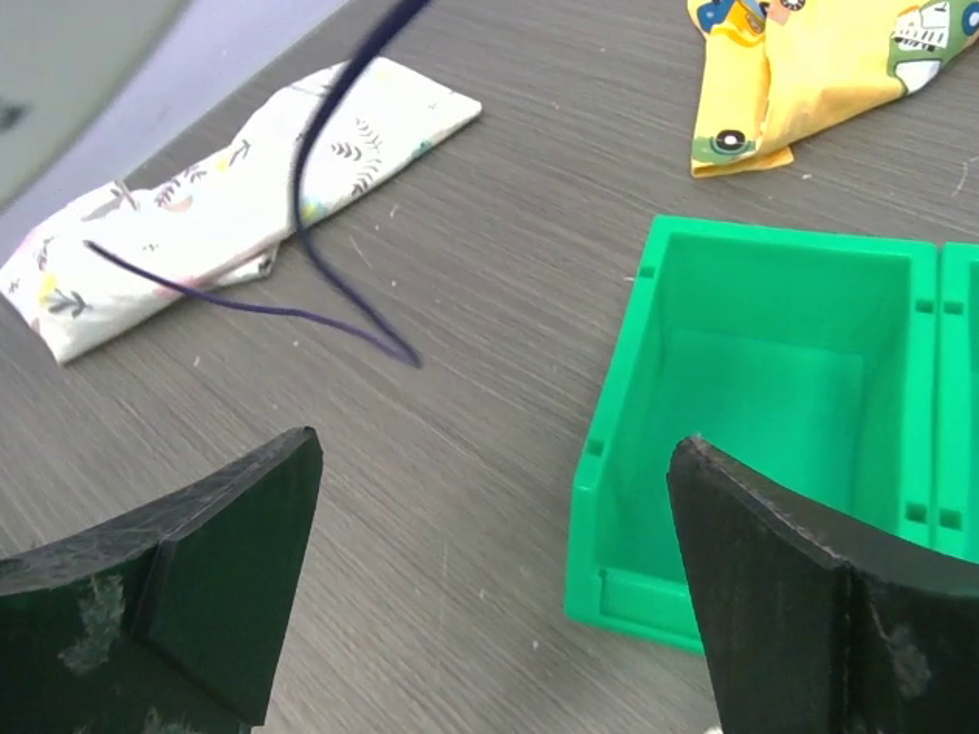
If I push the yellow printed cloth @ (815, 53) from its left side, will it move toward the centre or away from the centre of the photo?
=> away from the centre
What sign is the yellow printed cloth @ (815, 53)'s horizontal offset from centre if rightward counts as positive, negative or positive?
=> positive
